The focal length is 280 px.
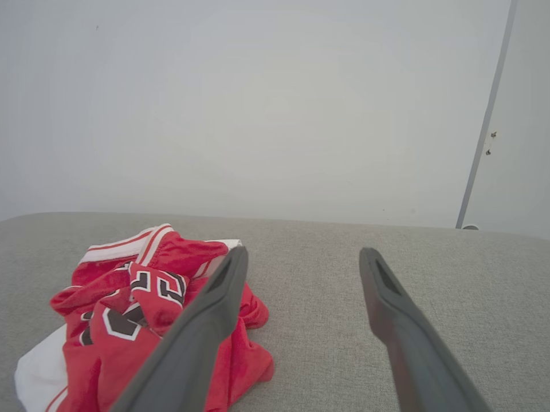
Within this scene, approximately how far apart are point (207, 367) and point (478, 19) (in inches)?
24.48

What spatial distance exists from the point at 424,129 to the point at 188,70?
478mm

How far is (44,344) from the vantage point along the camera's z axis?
0.863 feet

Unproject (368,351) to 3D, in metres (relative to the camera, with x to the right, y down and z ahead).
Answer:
(0.081, 0.126, 0.238)

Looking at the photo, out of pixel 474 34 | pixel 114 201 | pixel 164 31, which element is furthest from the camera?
pixel 114 201

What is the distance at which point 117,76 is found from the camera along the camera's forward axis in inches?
24.00

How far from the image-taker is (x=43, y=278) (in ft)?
1.218

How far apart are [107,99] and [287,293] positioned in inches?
23.37

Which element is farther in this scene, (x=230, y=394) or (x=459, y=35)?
(x=459, y=35)

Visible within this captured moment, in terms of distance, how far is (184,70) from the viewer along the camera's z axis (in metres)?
0.575

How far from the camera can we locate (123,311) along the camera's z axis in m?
0.208

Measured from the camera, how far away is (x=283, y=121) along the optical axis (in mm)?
580

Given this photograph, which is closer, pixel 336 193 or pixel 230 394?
pixel 230 394

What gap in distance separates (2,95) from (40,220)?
355 mm

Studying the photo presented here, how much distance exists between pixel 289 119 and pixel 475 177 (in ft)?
1.333

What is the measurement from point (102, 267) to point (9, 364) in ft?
0.391

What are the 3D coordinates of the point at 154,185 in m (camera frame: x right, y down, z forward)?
(-0.287, -0.050, 0.709)

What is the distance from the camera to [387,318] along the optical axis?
0.250ft

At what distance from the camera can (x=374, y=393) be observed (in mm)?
207

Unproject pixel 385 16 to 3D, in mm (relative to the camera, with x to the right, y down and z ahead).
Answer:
(189, -326, 466)

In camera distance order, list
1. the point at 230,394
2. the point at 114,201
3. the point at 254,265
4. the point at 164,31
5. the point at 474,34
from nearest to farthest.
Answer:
the point at 230,394
the point at 254,265
the point at 474,34
the point at 164,31
the point at 114,201

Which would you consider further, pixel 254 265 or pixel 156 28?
pixel 156 28

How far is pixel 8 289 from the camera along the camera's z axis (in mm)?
360
